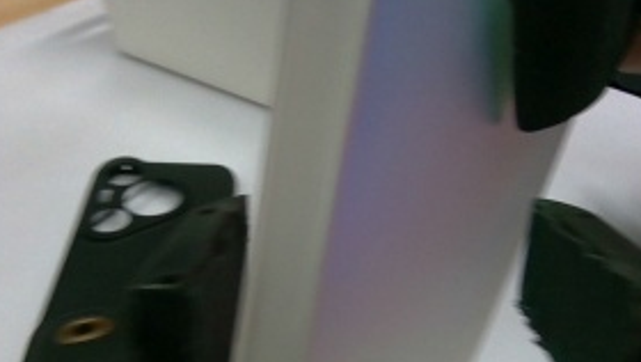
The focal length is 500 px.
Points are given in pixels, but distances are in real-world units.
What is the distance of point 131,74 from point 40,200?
135 millimetres

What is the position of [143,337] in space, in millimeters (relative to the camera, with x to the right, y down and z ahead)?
(-25, 22, 70)

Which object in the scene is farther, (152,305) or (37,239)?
(37,239)

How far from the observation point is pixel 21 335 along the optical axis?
21.0cm

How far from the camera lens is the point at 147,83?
0.366m

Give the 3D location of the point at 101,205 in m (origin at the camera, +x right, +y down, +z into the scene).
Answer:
(-0.112, 0.013, 0.258)

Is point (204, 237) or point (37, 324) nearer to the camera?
point (204, 237)

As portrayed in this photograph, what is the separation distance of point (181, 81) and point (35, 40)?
0.409 feet

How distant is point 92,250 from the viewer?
23.5 cm

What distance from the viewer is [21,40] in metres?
0.393

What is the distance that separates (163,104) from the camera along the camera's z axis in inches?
13.74

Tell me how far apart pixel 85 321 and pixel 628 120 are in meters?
0.460

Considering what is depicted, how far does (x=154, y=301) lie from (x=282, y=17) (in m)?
0.258

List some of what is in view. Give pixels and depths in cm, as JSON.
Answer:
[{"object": "black phone case", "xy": [127, 241], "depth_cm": 24.1}]

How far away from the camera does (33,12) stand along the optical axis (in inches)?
18.23

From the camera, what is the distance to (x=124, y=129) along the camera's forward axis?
0.324m

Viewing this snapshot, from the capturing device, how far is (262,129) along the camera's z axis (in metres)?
0.340

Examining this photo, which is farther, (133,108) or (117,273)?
(133,108)
